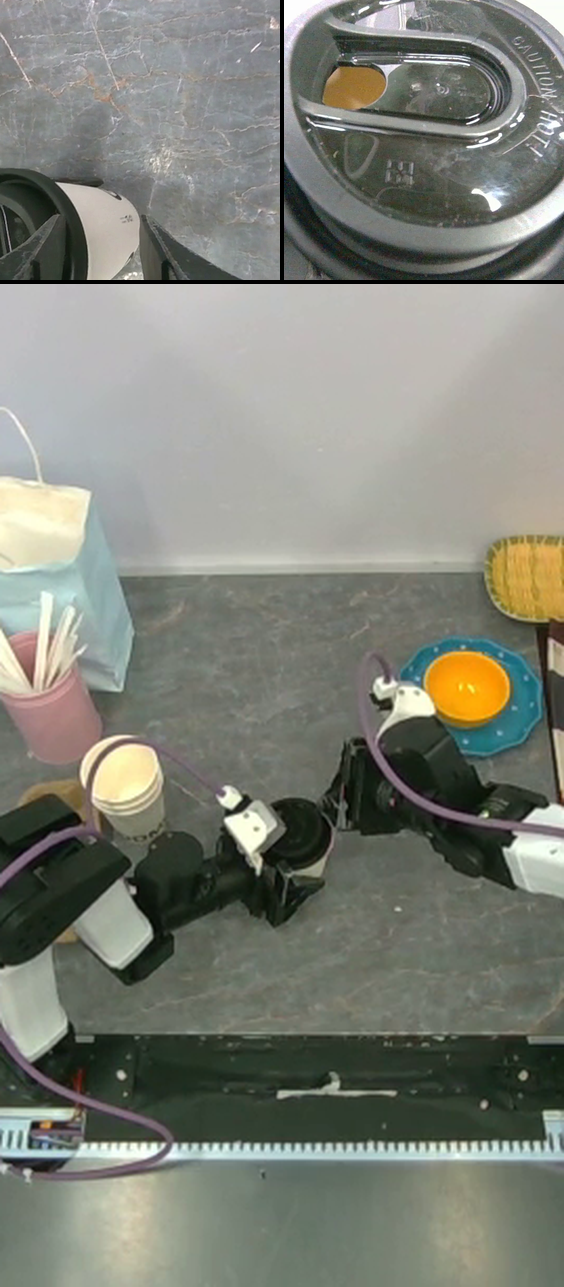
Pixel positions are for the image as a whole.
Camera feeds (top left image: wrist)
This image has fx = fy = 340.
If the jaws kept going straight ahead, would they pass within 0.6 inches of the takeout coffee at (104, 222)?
no

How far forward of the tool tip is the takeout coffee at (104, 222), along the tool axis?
For the fingertips to be even with the takeout coffee at (104, 222), the arm must advance 23 millimeters.

